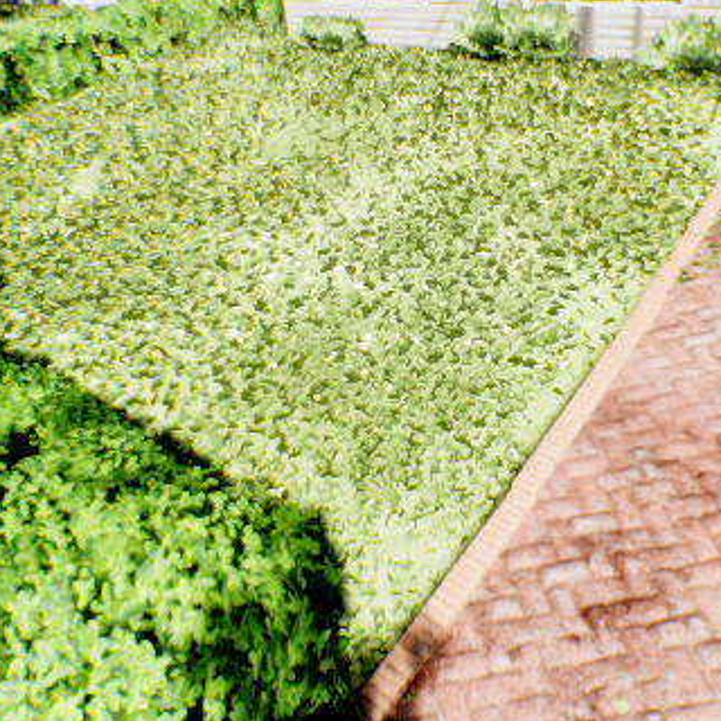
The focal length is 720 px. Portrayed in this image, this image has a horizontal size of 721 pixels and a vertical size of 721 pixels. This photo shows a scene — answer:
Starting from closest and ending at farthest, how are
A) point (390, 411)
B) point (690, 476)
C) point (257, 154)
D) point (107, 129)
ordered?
1. point (690, 476)
2. point (390, 411)
3. point (257, 154)
4. point (107, 129)

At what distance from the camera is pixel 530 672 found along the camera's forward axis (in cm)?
429

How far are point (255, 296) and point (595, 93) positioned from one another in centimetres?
566

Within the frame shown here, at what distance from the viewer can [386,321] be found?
7.16 meters

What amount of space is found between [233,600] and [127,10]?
1705 centimetres

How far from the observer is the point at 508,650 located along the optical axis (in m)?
4.43

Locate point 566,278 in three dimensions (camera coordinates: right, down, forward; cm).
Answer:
(212, -86, 716)

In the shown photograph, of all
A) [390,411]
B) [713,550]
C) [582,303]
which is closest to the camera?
[713,550]

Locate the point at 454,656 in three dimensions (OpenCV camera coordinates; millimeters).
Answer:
(579, 1734, 4478)

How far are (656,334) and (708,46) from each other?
232 inches

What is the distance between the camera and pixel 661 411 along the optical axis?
219 inches

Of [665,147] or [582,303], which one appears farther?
[665,147]

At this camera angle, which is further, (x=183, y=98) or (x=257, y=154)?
(x=183, y=98)

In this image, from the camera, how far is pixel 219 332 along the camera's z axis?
294 inches

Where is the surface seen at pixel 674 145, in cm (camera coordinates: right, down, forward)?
(412, -282, 883)

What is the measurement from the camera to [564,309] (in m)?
6.78

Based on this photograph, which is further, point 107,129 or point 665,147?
point 107,129

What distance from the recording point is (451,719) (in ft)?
13.8

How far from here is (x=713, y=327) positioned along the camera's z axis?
20.1 feet

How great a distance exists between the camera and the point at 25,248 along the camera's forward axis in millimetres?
9979

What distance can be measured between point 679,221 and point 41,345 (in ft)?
23.0

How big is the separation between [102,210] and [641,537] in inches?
342

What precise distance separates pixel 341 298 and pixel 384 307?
0.53 metres
